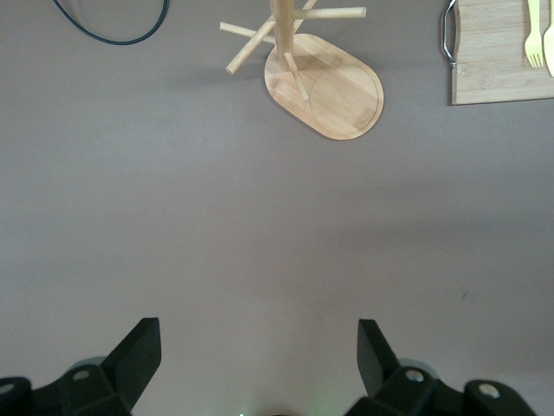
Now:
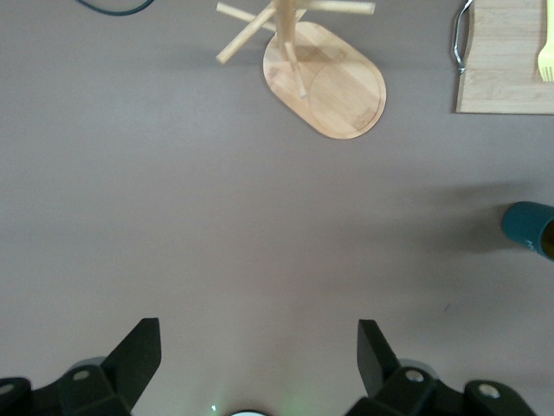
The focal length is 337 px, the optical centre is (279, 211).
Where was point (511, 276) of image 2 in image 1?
[524, 259]
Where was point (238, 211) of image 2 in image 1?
[251, 218]
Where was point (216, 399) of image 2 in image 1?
[244, 407]
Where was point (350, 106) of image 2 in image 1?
[350, 108]
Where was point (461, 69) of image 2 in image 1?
[453, 64]
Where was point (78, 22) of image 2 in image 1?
[90, 53]
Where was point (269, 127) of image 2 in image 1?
[275, 135]
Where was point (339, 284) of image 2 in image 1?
[355, 281]
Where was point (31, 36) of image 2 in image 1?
[48, 71]
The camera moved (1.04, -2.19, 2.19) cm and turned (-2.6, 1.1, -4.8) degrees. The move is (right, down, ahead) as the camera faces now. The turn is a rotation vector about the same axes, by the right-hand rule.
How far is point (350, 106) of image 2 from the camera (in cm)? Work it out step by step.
Match in image 1: (350, 108)
Lens distortion: small
Corrected for the turn = (350, 108) rotated by (2.6, -1.1, 4.8) degrees = (353, 98)
Disparity in y = 98 - 106 = -8 px, too small to triangulate
Estimated depth ≈ 55.9 cm
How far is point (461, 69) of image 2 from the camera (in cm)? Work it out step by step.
Match in image 1: (453, 64)
Lens distortion: small
Corrected for the turn = (453, 64) rotated by (2.6, -1.1, 4.8) degrees = (461, 62)
Disparity in y = 62 - 69 = -7 px, too small to triangulate
Estimated depth ≈ 54.0 cm
